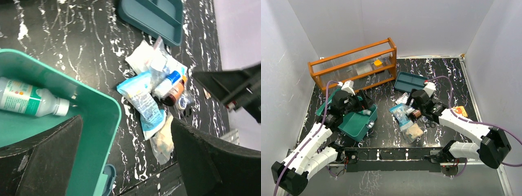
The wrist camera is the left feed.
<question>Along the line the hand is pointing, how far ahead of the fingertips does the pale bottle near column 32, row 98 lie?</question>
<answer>~2.5 inches.</answer>
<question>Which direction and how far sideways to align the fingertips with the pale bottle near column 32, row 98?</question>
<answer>Left 5.3 inches.</answer>
